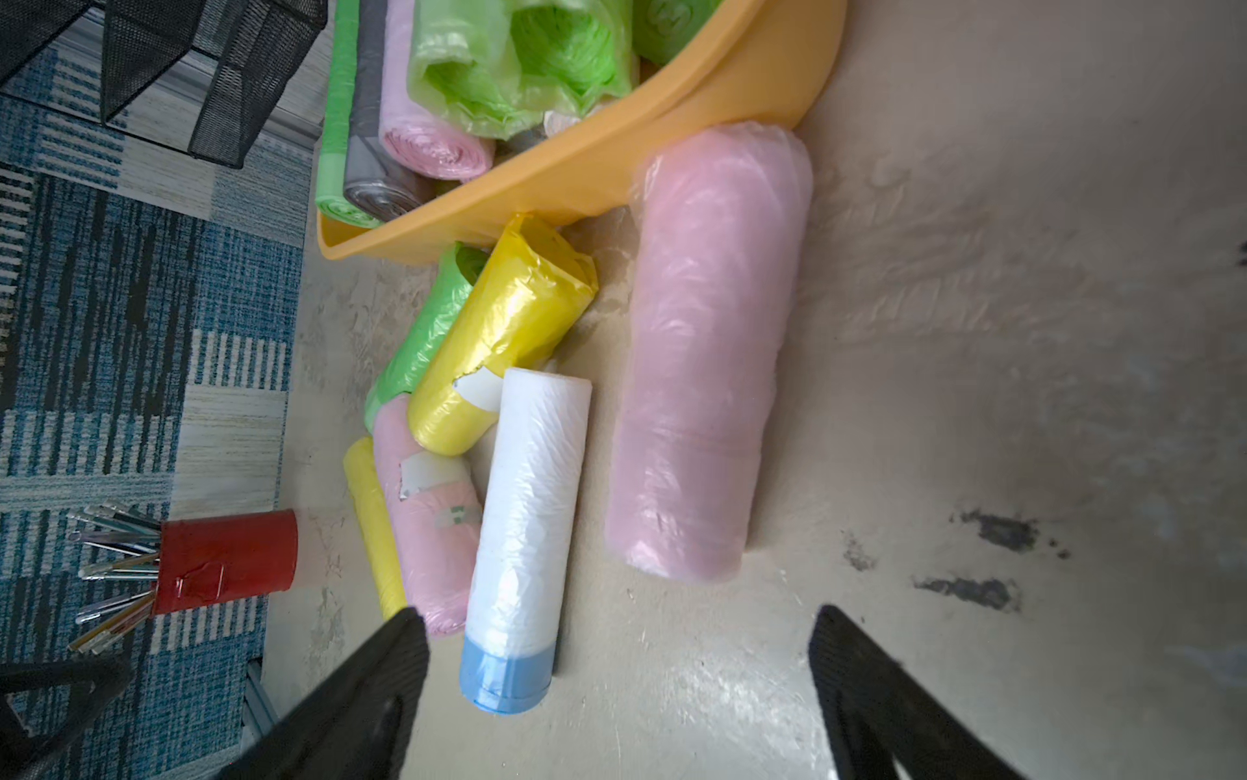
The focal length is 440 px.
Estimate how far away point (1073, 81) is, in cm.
11.9
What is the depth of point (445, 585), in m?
0.222
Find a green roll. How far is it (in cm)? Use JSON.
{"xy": [461, 266], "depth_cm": 25.2}
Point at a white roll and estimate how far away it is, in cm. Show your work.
Pixel: (543, 420)
Edge pixels: (484, 509), (572, 522)
Span in the image = sqrt((572 - 484)**2 + (522 - 509)**2) = 89 px
True span ~ 4.1 cm
Depth = focal length * true span / span in the image = 440 * 4.1 / 89 = 20.3 cm
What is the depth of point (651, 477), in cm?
14.3
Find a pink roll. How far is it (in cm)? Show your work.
Pixel: (729, 185)
Edge pixels: (632, 335), (775, 362)
Span in the image = sqrt((775 - 632)**2 + (362 - 335)**2) = 146 px
True span ~ 4.8 cm
Depth = focal length * true span / span in the image = 440 * 4.8 / 146 = 14.5 cm
